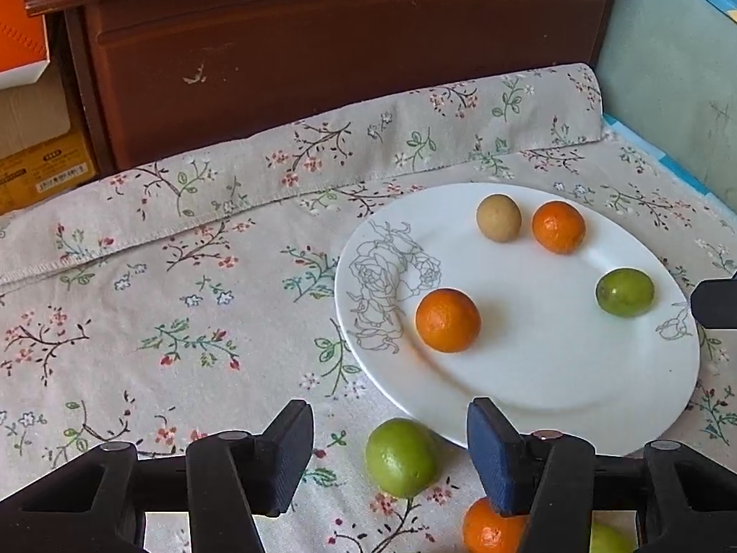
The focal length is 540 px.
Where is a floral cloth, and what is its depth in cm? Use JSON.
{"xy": [160, 306], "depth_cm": 27.4}
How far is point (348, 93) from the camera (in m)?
0.37
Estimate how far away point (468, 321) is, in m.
0.25
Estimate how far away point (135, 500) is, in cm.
7.9
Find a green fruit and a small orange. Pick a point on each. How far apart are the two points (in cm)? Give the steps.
Green fruit: pixel (401, 452), depth ~ 20.2 cm
Small orange: pixel (446, 316), depth ~ 24.8 cm
Offset in the image plane ~ 5.5 cm
Depth offset = 24.8 - 20.2 = 4.6 cm
Total distance = sqrt(offset in the image plane**2 + depth offset**2) = sqrt(5.5**2 + 4.6**2) = 7.2 cm
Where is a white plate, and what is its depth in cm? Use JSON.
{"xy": [562, 364], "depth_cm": 26.2}
